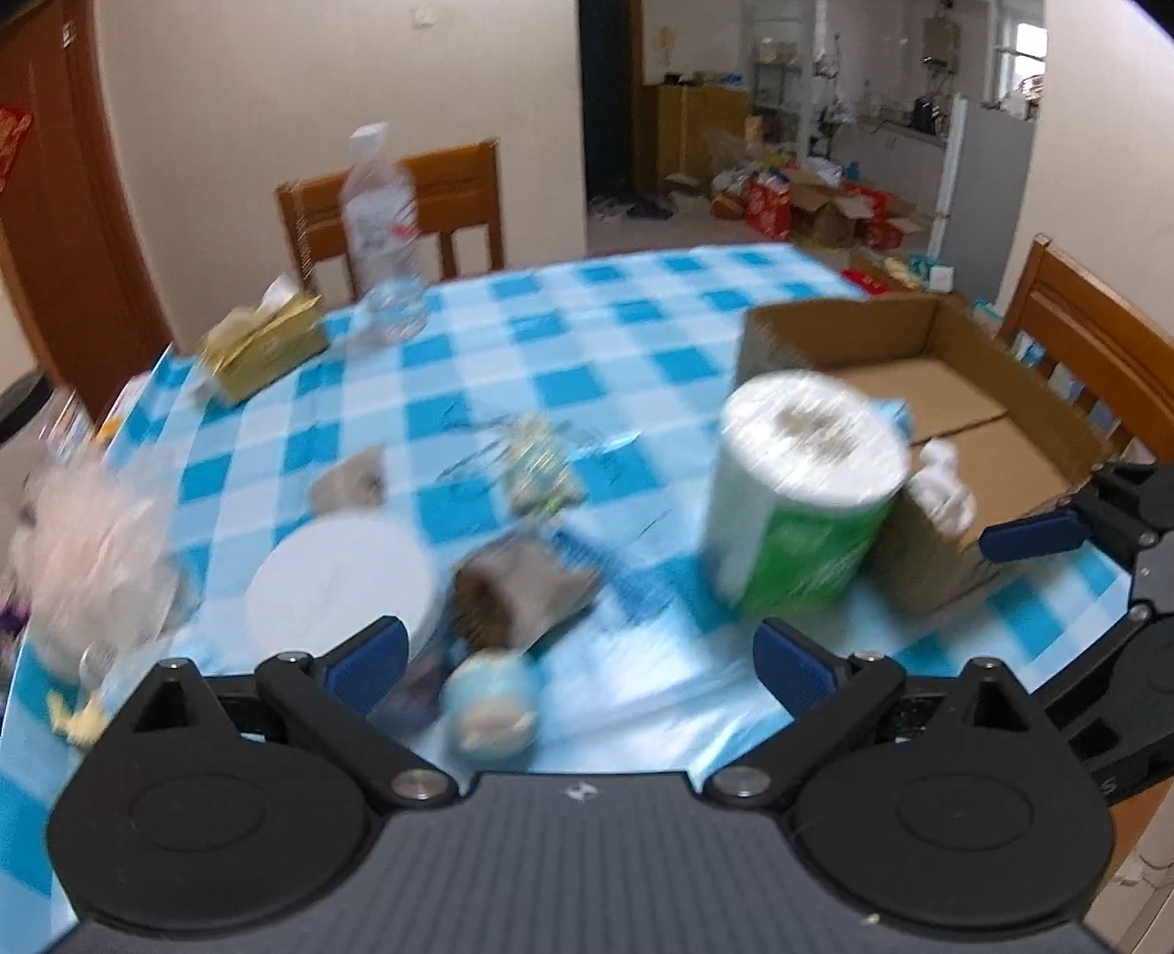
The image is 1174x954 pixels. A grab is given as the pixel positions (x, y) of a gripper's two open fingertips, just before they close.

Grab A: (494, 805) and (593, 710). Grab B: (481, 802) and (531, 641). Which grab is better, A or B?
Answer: B

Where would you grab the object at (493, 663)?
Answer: [[453, 784], [537, 649]]

